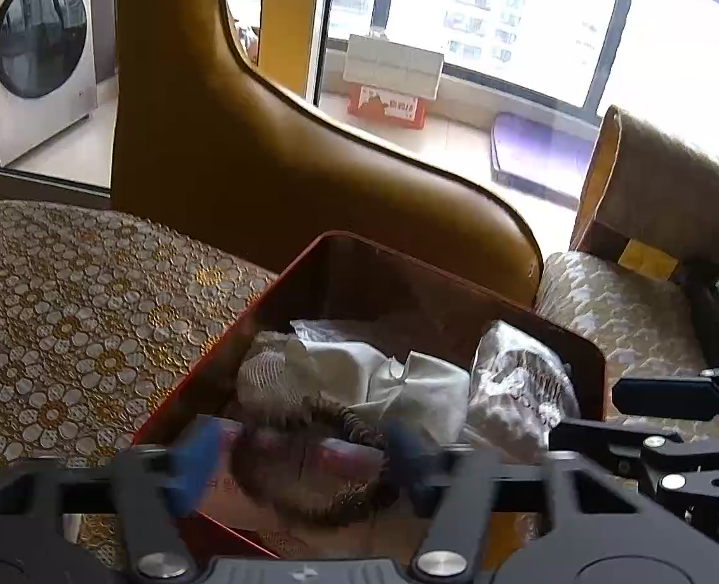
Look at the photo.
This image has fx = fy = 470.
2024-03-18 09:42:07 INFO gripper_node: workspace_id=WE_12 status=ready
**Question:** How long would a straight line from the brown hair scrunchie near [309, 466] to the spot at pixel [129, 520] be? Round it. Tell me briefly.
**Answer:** Roughly 12 cm.

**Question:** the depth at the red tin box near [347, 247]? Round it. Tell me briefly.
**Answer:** Looks like 28 cm.

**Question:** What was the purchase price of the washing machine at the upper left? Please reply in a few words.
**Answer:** The photo cannot show that.

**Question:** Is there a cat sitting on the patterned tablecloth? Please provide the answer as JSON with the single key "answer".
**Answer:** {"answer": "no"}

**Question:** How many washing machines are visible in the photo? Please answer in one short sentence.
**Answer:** There is one washing machine visible.

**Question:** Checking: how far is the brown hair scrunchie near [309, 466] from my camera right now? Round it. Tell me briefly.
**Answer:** Roughly 18 cm from the viewpoint.

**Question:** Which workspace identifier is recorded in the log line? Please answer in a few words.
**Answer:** The identifier is WE_12.

